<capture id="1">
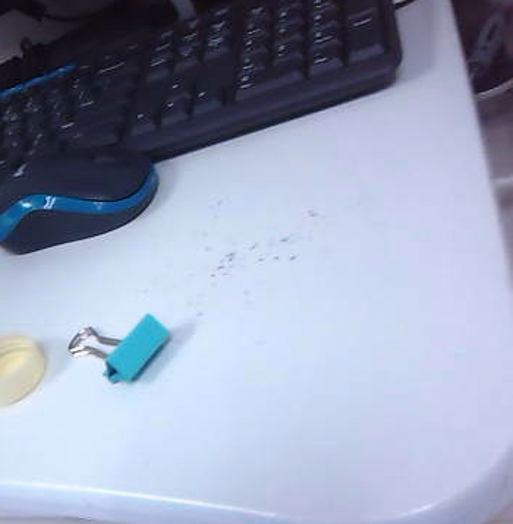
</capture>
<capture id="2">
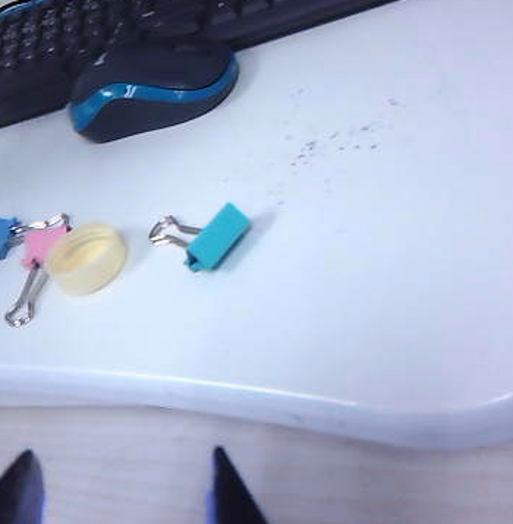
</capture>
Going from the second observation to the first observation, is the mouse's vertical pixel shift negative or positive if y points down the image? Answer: Positive
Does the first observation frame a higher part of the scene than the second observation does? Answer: Yes
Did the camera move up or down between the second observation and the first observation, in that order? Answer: Up
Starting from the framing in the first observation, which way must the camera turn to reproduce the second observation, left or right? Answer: Left
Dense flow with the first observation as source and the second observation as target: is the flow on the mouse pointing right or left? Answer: Right
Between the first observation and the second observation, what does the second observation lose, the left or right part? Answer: Right
